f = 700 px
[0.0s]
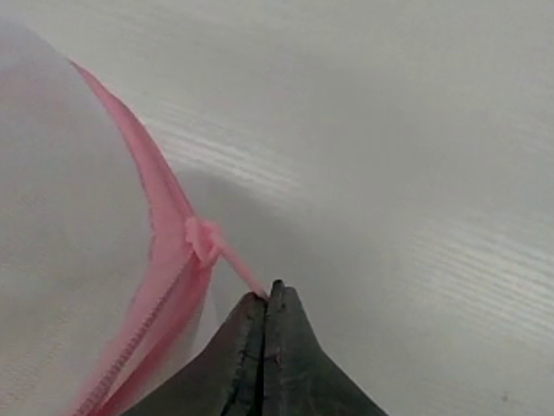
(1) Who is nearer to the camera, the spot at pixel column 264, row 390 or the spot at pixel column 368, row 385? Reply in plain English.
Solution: The nearer to the camera, of the spot at pixel column 264, row 390 and the spot at pixel column 368, row 385, is the spot at pixel column 264, row 390.
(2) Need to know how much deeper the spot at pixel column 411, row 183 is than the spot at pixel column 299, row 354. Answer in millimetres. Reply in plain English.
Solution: Relative to the spot at pixel column 299, row 354, the spot at pixel column 411, row 183 is further back by 198 millimetres.
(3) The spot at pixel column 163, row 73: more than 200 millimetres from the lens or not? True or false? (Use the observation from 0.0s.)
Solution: True.
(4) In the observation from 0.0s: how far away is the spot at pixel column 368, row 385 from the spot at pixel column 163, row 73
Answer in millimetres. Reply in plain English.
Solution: From the spot at pixel column 163, row 73 to the spot at pixel column 368, row 385 it is 165 millimetres.
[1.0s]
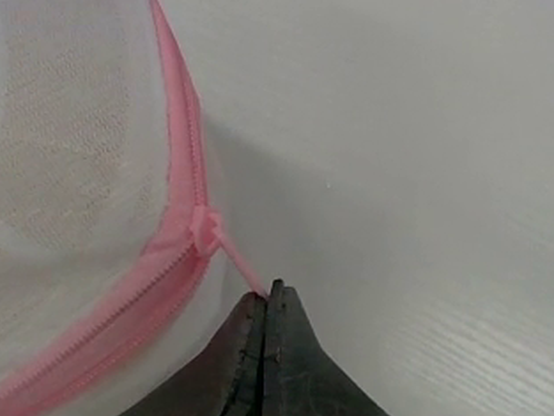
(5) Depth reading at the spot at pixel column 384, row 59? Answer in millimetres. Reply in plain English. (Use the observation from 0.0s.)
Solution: The spot at pixel column 384, row 59 lies at roughly 309 millimetres from the camera.
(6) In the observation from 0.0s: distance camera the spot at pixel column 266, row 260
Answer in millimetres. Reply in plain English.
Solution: Looking through the camera, the spot at pixel column 266, row 260 is about 304 millimetres away.
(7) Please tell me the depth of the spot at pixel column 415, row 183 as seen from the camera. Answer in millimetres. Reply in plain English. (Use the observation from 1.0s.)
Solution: Along the camera's viewing axis, the spot at pixel column 415, row 183 is 301 millimetres out.
